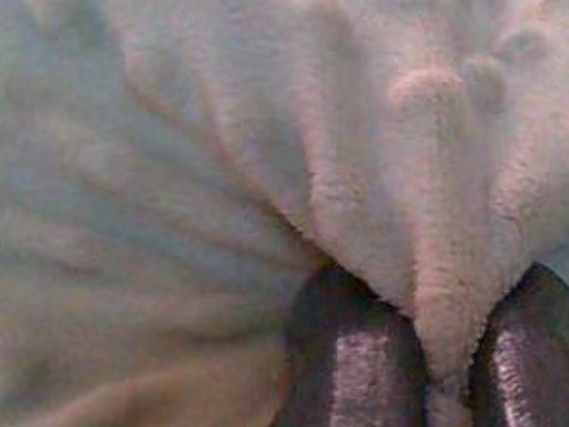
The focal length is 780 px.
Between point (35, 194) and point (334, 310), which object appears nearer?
point (334, 310)

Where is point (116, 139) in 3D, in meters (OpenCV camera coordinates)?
(-0.021, -0.009, 0.101)

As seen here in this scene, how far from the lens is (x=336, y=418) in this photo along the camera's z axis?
65 millimetres

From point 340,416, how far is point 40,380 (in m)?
0.047

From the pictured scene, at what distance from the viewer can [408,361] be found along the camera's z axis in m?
0.071

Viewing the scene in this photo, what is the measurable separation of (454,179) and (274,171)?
2.2 cm

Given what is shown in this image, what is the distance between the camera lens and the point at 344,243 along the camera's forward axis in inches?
3.28

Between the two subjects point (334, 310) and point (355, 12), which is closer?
point (334, 310)

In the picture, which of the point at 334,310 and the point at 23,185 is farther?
the point at 23,185

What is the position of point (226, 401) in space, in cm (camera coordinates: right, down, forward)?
(-0.7, 2.3, 9.4)

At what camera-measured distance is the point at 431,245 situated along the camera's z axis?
7.9cm

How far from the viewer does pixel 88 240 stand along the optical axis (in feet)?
0.333

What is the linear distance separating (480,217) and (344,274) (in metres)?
0.016

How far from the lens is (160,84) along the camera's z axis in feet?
0.324

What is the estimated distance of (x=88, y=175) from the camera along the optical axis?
0.101 metres

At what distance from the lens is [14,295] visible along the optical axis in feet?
0.330

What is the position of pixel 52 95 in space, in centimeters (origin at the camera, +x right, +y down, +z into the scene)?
(-2.9, -1.5, 10.3)

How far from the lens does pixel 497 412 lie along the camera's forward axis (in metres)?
0.065
